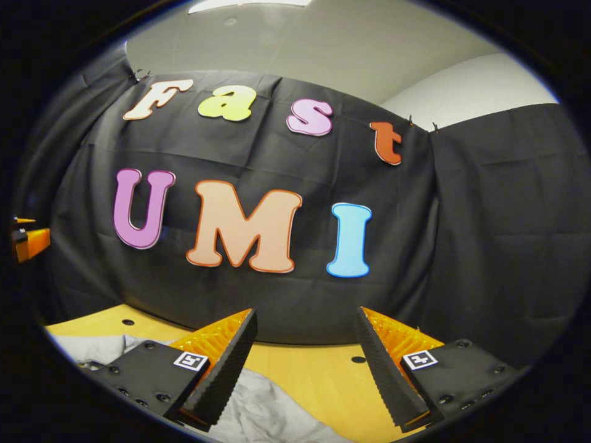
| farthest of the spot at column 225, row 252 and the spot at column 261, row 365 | spot at column 225, row 252 |
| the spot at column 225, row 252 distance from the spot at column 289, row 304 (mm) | 305 |
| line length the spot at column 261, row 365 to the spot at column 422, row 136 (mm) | 1534 |
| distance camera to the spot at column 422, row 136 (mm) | 957 |
